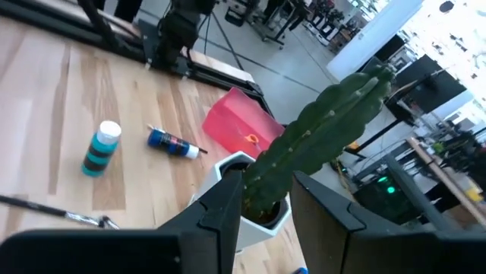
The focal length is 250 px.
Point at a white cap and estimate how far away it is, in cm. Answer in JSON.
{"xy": [108, 133], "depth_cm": 33.7}
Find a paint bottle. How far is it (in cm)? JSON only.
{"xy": [102, 148], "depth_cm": 34.6}
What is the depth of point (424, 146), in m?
2.696
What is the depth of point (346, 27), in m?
5.158
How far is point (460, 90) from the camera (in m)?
2.631
